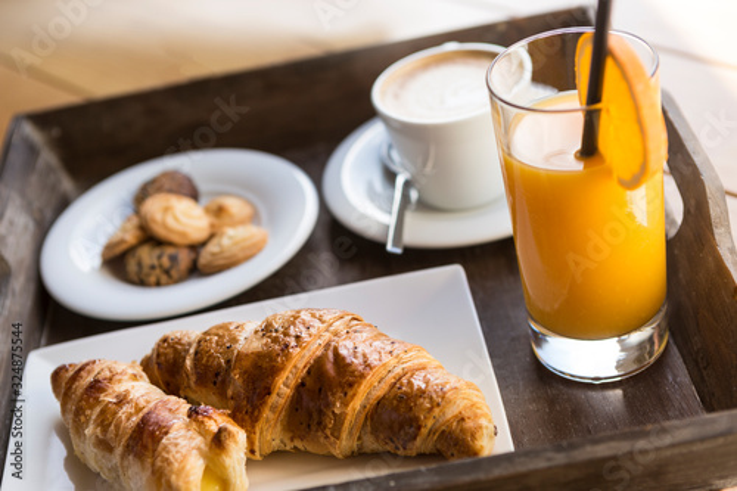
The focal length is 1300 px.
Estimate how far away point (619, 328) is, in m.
0.531
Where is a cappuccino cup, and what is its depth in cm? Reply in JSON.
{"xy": [442, 123], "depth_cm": 61.6}
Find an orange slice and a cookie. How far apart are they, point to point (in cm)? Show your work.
Orange slice: pixel (625, 111), depth ≈ 47.1 cm
Cookie: pixel (232, 248), depth ≈ 63.9 cm
Gap across the image ≈ 16.8 cm
Depth gap = 63.9 − 47.1 = 16.8 cm
Total distance = √(gap across the image² + depth gap²) = √(16.8² + 16.8²) = 23.8 cm
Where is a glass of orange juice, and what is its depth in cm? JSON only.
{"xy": [587, 199], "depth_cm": 49.5}
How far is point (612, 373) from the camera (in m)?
0.539
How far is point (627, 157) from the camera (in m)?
0.479
